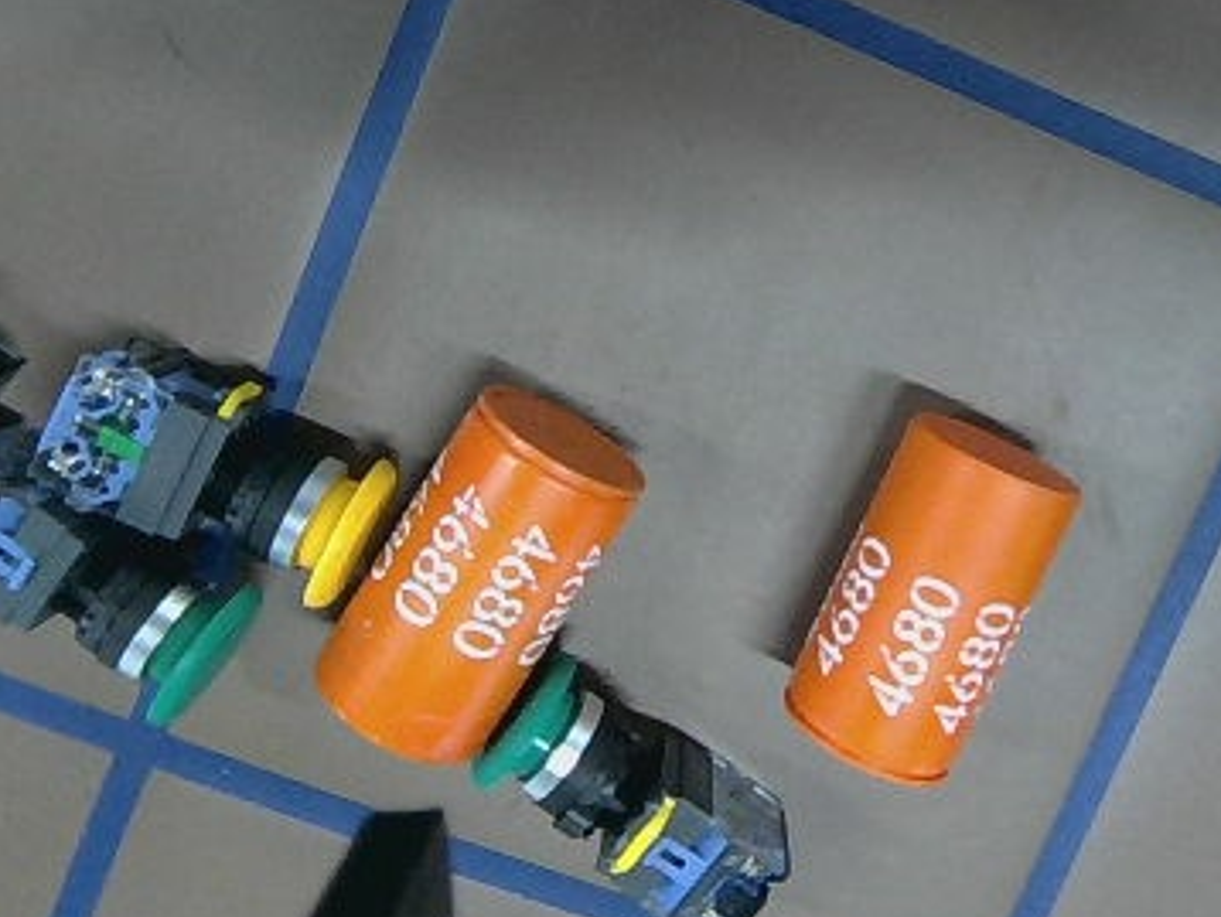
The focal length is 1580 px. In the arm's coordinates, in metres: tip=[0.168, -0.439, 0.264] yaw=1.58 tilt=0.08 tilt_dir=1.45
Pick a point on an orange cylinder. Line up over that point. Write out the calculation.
Orange cylinder: at (513, 519)
Going straight down, the gripper lands at: (798, 369)
Error right in the image ≈ -0.068 m
Error up in the image ≈ -0.023 m
Image right, in the arm's axes = (cos(yaw), sin(yaw)) = (cos(1.58), sin(1.58)) = (-0.009, 1.000)
Image up, in the arm's axes = (-sin(yaw), cos(yaw)) = (-1.000, -0.009)
Move = error right × image right + error up × image up = -0.068 × (-0.009, 1.000) + (-0.023) × (-1.000, -0.009) = (0.024, -0.068) m
Target = tip + move = (0.168, -0.439) + (0.024, -0.068) = (0.192, -0.507) m
Distance to move = √(0.024² + (-0.068)²) = 0.072 m
Lined up to begin with (within 0.02 m)? 0.072 ≥ 0.02, so no
